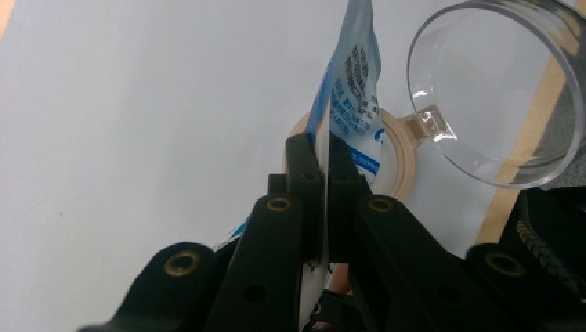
distance from camera to the spot at (420, 157)	27.1 cm
the spot at (532, 180) z distance from camera	11.5 cm
more distant of the spot at (465, 299) / the spot at (97, 86)	the spot at (97, 86)
the spot at (518, 210) range from camera	27.2 cm
